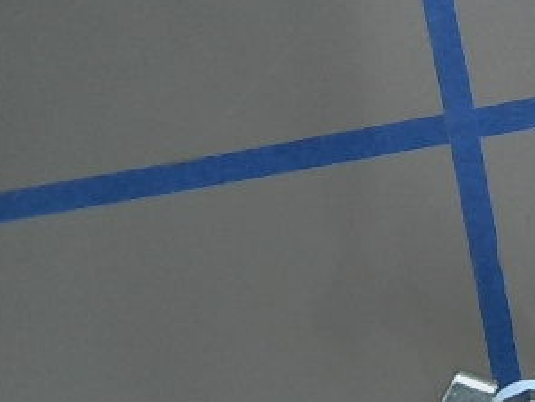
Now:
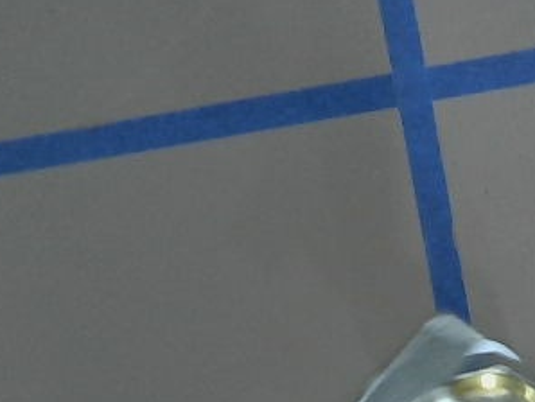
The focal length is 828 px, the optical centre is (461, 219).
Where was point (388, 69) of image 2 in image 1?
[441, 110]
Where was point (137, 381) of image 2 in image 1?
[216, 387]
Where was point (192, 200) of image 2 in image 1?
[267, 226]
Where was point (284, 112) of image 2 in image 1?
[349, 148]
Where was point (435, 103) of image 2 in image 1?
[482, 140]
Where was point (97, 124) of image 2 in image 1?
[184, 160]
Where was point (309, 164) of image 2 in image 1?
[370, 194]
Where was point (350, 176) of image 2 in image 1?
[407, 205]
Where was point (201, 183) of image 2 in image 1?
[275, 212]
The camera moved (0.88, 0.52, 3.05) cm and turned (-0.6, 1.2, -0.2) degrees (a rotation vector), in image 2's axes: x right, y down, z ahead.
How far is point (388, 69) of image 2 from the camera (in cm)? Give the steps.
Same point in image 1: (441, 110)
Lens distortion: small
With the camera's turn undone = (441, 110) rotated by (0.6, -1.2, 0.2) degrees = (424, 101)
Disparity in x = 424 - 388 = 36 px
Pixels from centre = 424 - 461 = -37 px
Depth = (focal length * move right - pixels from centre * move ahead) / disparity = (828 * 0.88 - (-37) * 3.05) / 36 = (728.64 - (-112.85)) / 36 = 841.49 / 36 = 23.4 cm
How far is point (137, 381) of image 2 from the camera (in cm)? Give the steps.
Same point in image 1: (216, 387)
Lens distortion: small
With the camera's turn undone = (216, 387) rotated by (0.6, -1.2, 0.2) degrees = (197, 378)
Disparity in x = 197 - 137 = 60 px
Pixels from centre = 197 - 461 = -264 px
Depth = (focal length * move right - pixels from centre * move ahead) / disparity = (828 * 0.88 - (-264) * 3.05) / 60 = (728.64 - (-805.2)) / 60 = 1533.84 / 60 = 25.6 cm
